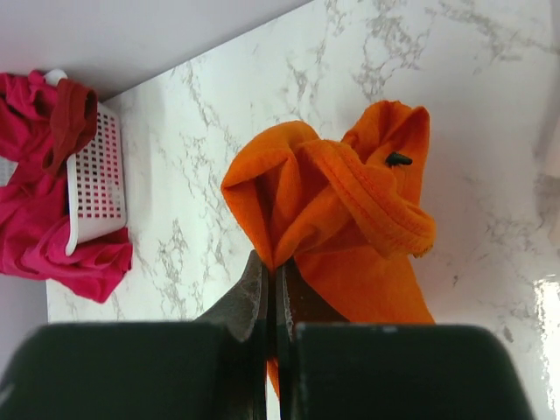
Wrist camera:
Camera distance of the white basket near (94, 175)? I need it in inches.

Maybe 19.6 inches.

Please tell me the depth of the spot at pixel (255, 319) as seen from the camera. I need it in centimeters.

Close to 7.7 centimeters.

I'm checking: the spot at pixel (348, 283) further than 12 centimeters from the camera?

Yep.

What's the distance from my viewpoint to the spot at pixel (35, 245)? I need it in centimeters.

53.1 centimeters, roughly.

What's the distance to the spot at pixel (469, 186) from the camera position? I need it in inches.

The spot at pixel (469, 186) sits about 11.4 inches away.

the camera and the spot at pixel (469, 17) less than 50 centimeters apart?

Yep.

